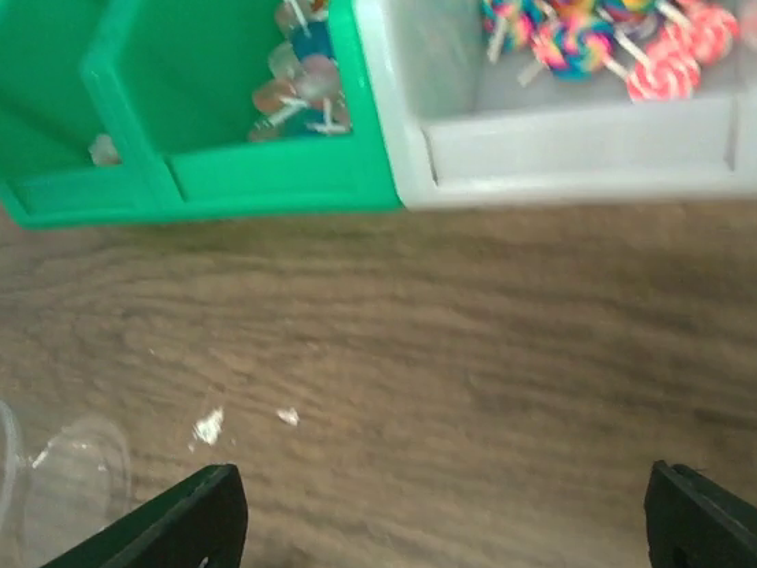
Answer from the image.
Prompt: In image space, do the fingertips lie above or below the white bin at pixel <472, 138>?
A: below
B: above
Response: A

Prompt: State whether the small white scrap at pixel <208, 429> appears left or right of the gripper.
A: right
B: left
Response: B

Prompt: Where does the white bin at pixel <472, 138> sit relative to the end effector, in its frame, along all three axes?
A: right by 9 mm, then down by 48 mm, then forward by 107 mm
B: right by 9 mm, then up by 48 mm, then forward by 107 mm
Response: B

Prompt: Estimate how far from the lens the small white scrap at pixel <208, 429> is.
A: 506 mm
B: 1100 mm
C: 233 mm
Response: C

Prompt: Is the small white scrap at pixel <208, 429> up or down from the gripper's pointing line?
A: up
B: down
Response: B

